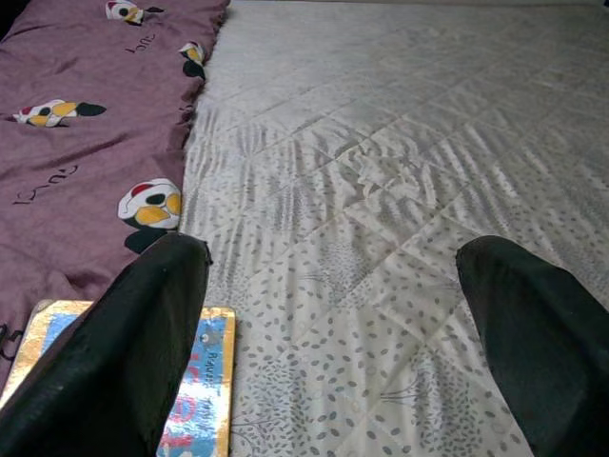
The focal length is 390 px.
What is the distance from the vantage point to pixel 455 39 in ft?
3.406

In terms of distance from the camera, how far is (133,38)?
0.897 metres

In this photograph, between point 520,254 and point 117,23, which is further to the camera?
point 117,23

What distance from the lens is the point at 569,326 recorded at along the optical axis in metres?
0.064

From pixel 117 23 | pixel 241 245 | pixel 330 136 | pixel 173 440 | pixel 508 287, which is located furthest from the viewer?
pixel 117 23

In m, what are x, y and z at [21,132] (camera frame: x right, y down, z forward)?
(-0.454, -0.147, 0.621)

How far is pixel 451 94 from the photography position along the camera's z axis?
809mm

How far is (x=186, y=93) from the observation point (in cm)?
73.1

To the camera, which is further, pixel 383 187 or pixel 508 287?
pixel 383 187

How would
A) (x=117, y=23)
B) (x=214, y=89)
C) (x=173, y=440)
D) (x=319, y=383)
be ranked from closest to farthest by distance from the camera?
(x=173, y=440), (x=319, y=383), (x=214, y=89), (x=117, y=23)

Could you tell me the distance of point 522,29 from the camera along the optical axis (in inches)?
43.81

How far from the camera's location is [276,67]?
87.8cm

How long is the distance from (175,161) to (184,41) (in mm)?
431

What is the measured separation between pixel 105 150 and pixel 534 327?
2.087 ft

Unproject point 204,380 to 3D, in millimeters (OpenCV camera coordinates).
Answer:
(-92, 142, 355)

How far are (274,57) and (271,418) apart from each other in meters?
0.800

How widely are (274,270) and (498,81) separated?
2.353ft

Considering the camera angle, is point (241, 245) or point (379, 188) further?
point (379, 188)

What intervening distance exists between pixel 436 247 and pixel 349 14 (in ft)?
3.025

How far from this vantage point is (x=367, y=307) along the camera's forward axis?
1.415ft

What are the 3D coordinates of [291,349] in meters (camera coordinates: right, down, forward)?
(-0.014, 0.127, 0.395)

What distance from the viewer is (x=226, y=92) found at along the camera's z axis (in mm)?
783

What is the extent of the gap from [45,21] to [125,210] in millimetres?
731
